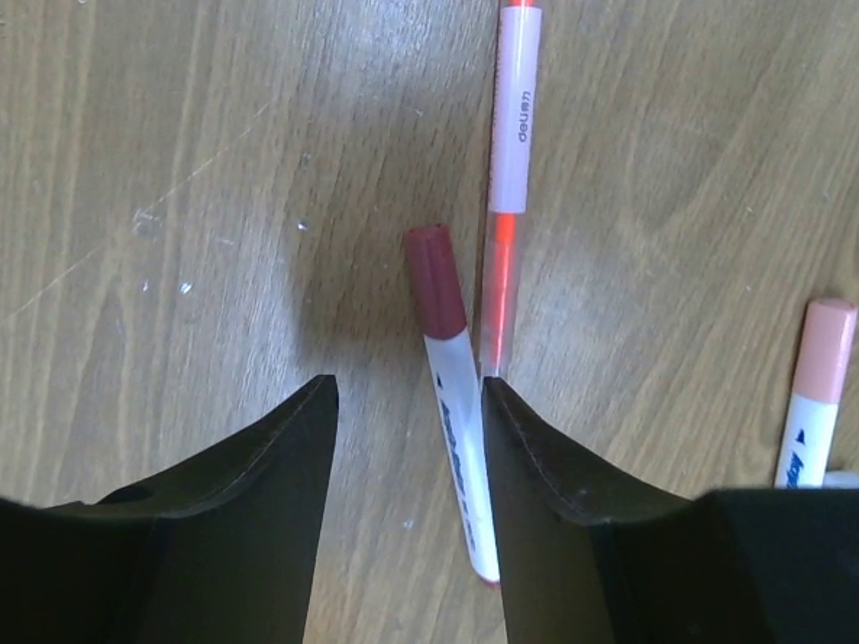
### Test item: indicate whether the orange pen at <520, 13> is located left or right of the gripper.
Right.

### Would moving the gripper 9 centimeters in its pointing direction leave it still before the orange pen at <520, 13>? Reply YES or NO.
NO.

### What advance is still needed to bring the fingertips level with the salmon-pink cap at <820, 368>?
Approx. 1.5 centimeters.

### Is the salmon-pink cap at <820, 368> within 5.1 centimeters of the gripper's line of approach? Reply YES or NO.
NO.

